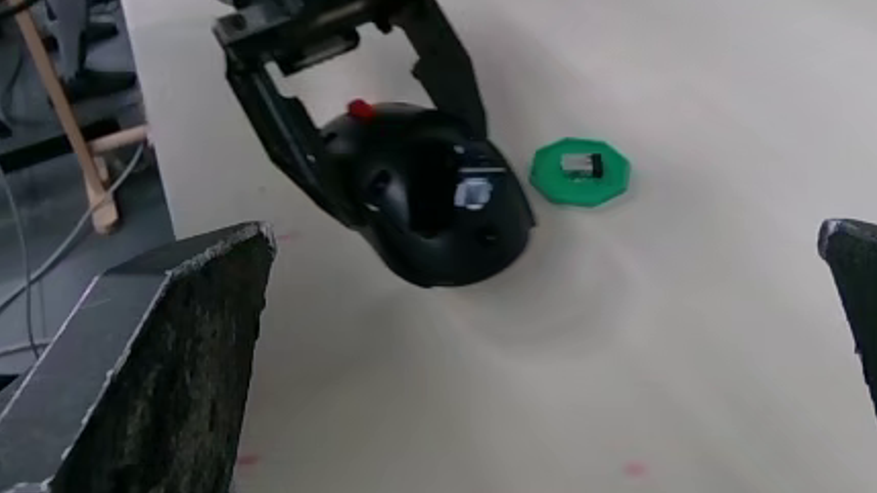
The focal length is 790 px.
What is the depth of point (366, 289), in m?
0.328
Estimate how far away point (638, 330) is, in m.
0.304
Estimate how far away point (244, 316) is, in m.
0.092
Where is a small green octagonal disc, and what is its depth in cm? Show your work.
Pixel: (577, 170)
Opposite edges: (531, 166), (629, 179)
Size in pixels = sqrt((629 - 531)**2 + (179 - 166)**2) = 99 px
Physical size ~ 4.6 cm
Depth = focal length * physical size / size in pixels = 790 * 4.6 / 99 = 36.7 cm
